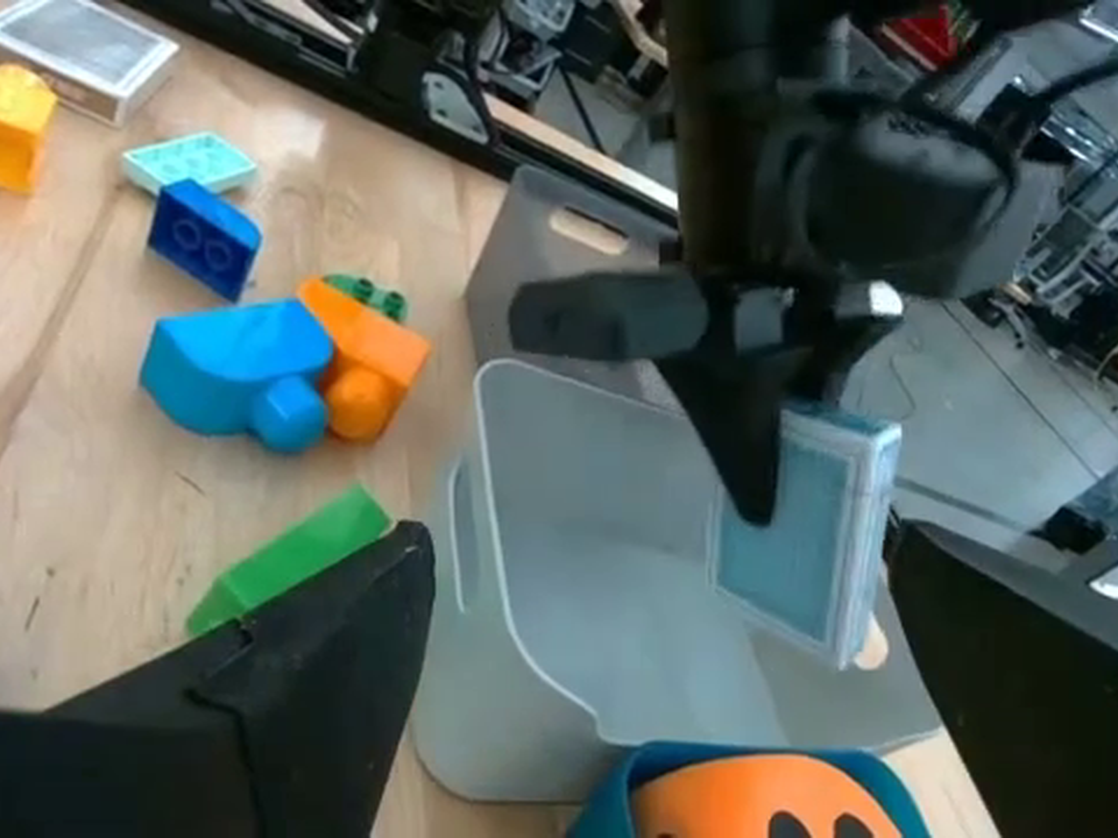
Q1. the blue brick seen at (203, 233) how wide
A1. approximately 48 mm

